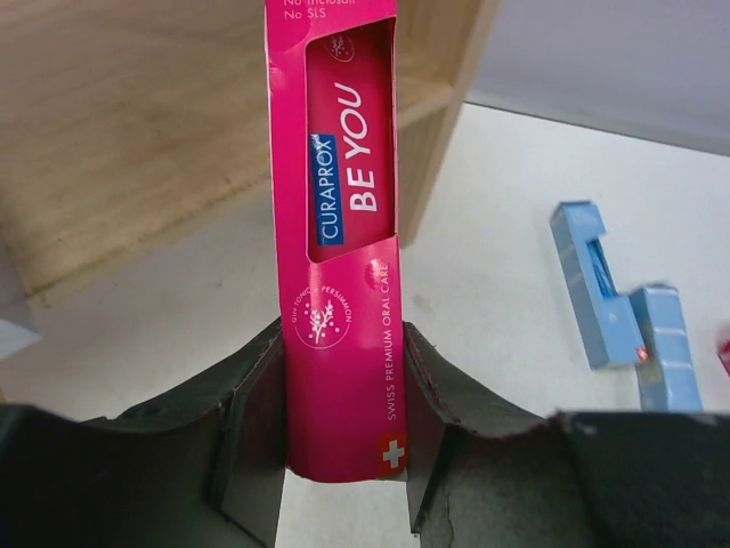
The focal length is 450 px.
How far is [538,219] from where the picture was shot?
47.5cm

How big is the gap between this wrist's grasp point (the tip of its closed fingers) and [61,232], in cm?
15.2

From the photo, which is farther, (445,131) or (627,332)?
(627,332)

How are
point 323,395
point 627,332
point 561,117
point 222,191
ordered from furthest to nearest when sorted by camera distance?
point 561,117 > point 627,332 > point 222,191 > point 323,395

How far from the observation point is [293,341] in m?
0.12

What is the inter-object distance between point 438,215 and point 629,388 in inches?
9.62

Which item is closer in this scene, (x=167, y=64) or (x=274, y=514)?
(x=274, y=514)

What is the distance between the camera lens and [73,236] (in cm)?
20.6

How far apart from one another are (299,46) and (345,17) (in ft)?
0.05

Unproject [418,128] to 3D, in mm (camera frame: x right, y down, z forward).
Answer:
(38, -104, 309)

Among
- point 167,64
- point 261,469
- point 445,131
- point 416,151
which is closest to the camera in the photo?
point 261,469

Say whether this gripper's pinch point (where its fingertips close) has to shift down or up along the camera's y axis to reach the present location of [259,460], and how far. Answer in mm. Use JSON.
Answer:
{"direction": "down", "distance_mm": 20}

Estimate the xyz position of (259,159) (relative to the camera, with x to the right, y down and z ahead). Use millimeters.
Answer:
(-53, -61, 228)

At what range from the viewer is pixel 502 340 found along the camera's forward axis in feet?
1.39

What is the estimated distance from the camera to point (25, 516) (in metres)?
0.04

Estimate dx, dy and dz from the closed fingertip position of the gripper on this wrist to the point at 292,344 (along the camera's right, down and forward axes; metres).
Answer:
(-0.014, 0.000, -0.030)

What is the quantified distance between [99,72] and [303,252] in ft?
0.69

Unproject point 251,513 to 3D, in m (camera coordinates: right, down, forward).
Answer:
(-0.022, 0.046, 0.087)

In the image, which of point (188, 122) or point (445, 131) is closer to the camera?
point (188, 122)

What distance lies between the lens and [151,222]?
0.694 ft

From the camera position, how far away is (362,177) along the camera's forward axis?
5.06 inches

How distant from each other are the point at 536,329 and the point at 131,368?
37.5 centimetres

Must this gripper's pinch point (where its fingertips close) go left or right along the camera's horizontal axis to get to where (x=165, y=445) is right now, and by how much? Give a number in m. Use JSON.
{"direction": "left", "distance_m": 0.018}

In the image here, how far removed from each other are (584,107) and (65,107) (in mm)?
541

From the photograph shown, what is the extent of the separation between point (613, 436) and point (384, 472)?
0.10 metres

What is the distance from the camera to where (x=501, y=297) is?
43.9 centimetres

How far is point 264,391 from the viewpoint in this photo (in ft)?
0.32
